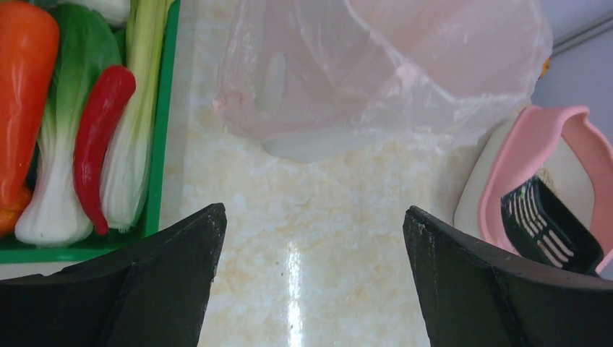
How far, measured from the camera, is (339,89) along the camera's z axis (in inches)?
8.12

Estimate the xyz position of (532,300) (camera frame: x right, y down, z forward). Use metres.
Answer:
(0.044, 0.025, 0.061)

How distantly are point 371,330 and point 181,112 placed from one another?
1.339ft

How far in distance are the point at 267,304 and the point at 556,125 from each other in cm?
56.0

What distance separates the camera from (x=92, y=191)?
29.3cm

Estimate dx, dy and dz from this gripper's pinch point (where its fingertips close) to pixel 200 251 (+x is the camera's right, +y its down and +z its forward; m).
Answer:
(-0.042, 0.010, -0.031)

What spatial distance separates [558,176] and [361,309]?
0.583 metres

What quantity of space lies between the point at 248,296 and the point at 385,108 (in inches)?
12.06

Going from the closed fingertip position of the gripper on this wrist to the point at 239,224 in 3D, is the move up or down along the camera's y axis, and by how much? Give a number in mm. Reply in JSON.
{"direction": "down", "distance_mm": 47}

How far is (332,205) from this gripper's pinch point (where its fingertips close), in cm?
32.7

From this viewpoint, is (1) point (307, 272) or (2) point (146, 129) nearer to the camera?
(2) point (146, 129)

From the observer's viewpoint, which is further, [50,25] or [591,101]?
[591,101]

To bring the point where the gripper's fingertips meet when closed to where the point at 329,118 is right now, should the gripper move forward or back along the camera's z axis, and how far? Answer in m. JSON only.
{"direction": "forward", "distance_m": 0.062}

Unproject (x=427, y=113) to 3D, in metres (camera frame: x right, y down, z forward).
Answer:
(0.076, -0.040, 0.204)

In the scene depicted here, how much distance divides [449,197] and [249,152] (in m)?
0.383

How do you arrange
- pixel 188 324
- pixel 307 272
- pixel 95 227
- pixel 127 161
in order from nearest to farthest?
pixel 188 324 < pixel 95 227 < pixel 127 161 < pixel 307 272

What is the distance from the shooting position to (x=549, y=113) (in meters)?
0.567

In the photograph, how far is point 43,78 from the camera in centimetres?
27.5

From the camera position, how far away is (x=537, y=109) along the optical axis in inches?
23.65

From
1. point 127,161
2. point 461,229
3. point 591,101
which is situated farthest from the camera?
point 591,101

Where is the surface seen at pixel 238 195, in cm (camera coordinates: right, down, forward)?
(-9.7, 2.9, 41.5)

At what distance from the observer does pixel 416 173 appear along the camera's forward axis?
22.08 inches

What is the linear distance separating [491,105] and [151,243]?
0.729 ft

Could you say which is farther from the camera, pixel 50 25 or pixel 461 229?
pixel 461 229

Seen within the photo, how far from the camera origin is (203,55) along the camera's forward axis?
1.423ft

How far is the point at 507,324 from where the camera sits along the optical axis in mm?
70

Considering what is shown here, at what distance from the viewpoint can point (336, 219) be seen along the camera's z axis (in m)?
0.472
